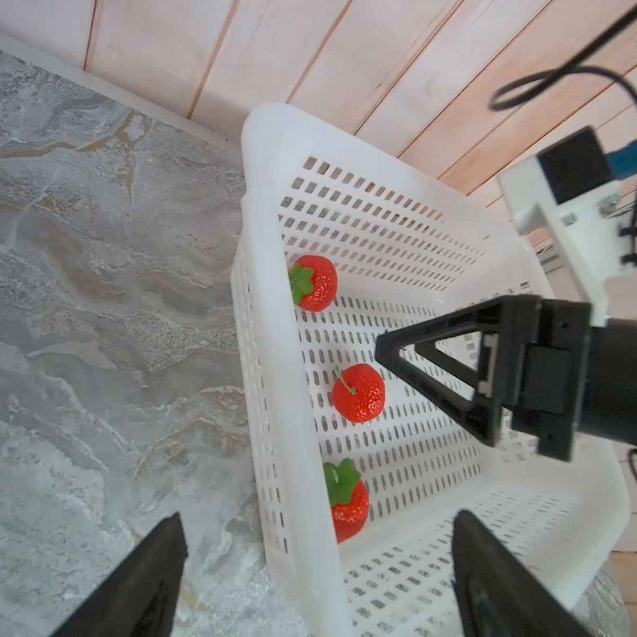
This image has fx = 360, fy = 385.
Question: Is the red strawberry at [360, 390] on the gripper's right or left side?
A: left B: right
Answer: B: right

Question: So how far away from us is the white perforated basket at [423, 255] in this picture?
A: 31.5 cm B: 21.1 cm
Answer: A: 31.5 cm

Question: After going 9 cm forward, am I still short of the red strawberry at [360, 390]?
A: No B: Yes
Answer: B: Yes

